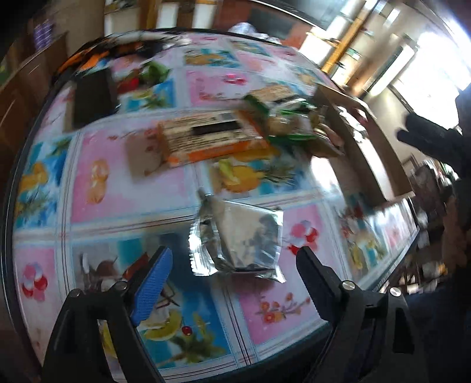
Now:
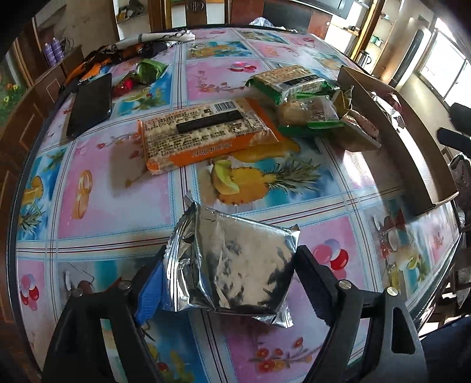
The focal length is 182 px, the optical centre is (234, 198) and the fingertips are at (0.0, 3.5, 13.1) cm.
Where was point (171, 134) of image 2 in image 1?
[187, 135]
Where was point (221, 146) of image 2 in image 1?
[225, 149]
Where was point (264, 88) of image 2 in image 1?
[255, 104]
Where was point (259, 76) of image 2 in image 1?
[252, 93]
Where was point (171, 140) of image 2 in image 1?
[188, 140]
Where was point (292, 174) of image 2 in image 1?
[275, 173]
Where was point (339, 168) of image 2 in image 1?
[309, 169]
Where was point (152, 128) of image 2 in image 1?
[170, 128]
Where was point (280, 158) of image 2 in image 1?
[266, 160]
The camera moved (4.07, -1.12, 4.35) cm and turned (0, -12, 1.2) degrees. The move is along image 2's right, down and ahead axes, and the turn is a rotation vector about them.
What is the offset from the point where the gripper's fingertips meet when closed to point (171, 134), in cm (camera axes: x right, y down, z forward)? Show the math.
Same point in image 1: (187, 135)
Lens distortion: small
With the camera's turn undone = (187, 135) rotated by (0, 12, -1.2) degrees = (225, 138)
Disparity in x = 225 − 171 = 54 px
Pixels from centre = 225 − 234 = -9 px
Depth = (focal length × move right − pixels from centre × move ahead) / disparity = (182 × 4.07 − (-9) × 4.35) / 54 = (740.74 − (-39.15)) / 54 = 779.89 / 54 = 14.4 cm
Right of the camera ≈ -5.5 cm
Down from the camera ≈ -5.5 cm
Offset = (right, down, depth) − fingertips = (-5.5, -5.5, 14.4) − (0.0, 3.5, 13.1) = (-5.5, -9.0, 1.3) cm
Would the fingertips close on that exact spot? no
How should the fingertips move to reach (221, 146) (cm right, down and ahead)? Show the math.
Same point in image 1: (225, 149)
Lens distortion: small
With the camera's turn undone = (225, 149) rotated by (0, 12, -1.2) degrees = (262, 148)
Disparity in x = 262 − 221 = 41 px
Pixels from centre = 262 − 234 = 28 px
Depth = (focal length × move right − pixels from centre × move ahead) / disparity = (182 × 4.07 − 28 × 4.35) / 41 = (740.74 − 121.8) / 41 = 618.94 / 41 = 15.1 cm
Right of the camera = (x − centre x) × depth / focal length = (221 − 234) × 15.1 / 182 = -1.1 cm
Down from the camera = (y − centre y) × depth / focal length = (146 − 198) × 15.1 / 182 = -4.3 cm
Offset = (right, down, depth) − fingertips = (-1.1, -4.3, 15.1) − (0.0, 3.5, 13.1) = (-1.1, -7.8, 2.0) cm
Would the fingertips close on that exact spot? no
